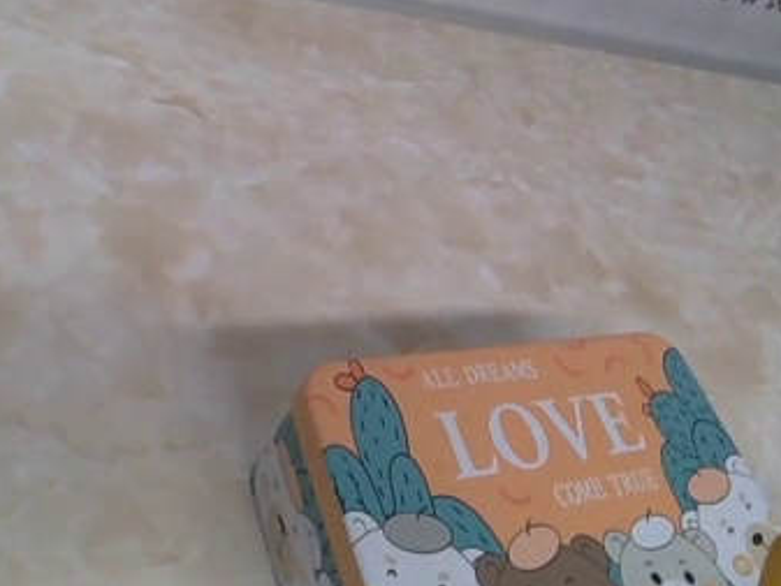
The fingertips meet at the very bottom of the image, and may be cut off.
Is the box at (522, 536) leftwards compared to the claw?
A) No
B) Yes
A

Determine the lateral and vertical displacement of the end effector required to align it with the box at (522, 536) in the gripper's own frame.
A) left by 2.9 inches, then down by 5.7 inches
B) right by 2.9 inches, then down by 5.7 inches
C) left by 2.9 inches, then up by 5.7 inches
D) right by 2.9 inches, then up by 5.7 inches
B

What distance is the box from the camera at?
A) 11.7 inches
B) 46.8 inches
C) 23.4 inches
A

